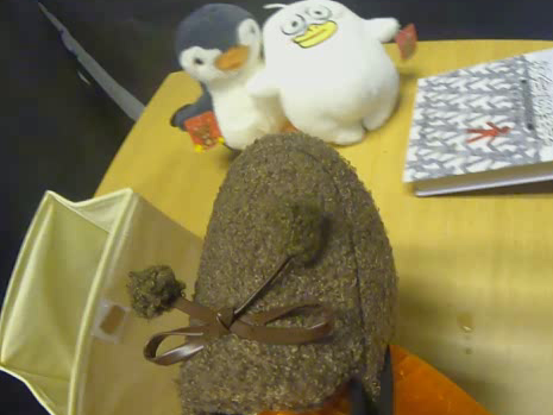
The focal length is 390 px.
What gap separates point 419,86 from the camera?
44.2 centimetres

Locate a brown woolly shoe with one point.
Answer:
[297,278]

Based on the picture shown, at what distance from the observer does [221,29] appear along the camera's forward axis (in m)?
0.380

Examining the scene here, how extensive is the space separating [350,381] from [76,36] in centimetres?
110.0

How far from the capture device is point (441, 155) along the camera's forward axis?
355mm

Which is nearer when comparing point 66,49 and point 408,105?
point 408,105

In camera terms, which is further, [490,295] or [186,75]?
[186,75]

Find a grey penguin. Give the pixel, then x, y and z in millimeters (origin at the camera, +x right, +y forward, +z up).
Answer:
(218, 71), at (-72, 411, 170)

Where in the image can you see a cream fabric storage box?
(76, 314)

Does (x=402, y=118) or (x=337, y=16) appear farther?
(x=402, y=118)

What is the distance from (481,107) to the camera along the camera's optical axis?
35.2 centimetres

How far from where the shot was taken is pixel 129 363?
33.2 cm

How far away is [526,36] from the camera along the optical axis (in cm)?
49.0

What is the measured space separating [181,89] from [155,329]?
1.906 feet

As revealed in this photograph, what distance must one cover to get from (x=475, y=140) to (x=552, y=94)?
0.326 feet

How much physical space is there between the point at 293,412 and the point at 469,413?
0.169 feet

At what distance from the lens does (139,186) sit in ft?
2.109

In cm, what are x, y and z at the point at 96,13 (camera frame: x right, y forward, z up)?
(-46.7, 75.9, 51.0)

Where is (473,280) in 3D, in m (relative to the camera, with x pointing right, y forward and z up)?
(0.180, 0.324, -0.080)

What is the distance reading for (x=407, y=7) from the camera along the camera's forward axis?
546 millimetres
